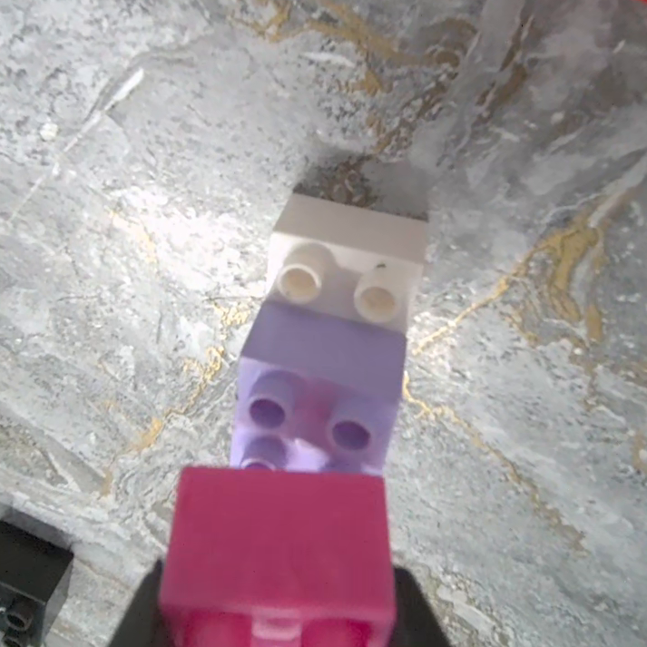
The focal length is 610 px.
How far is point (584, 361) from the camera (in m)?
0.143
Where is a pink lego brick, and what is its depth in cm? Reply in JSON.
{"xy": [276, 594], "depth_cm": 7.9}
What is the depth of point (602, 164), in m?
0.123
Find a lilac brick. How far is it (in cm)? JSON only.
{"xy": [318, 367], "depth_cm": 12.1}
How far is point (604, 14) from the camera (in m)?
0.111
